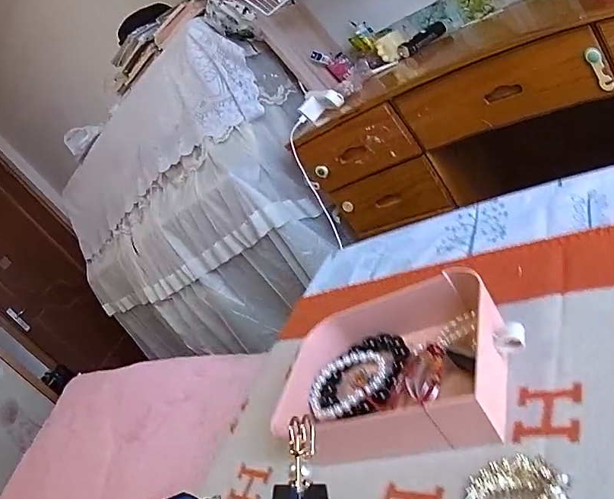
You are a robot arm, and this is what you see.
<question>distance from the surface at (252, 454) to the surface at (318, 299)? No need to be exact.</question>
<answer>Around 0.2 m.</answer>
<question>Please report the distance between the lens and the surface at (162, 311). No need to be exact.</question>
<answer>About 1.9 m from the camera.</answer>
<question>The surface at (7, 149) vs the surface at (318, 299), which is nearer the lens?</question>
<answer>I'd say the surface at (318, 299).</answer>
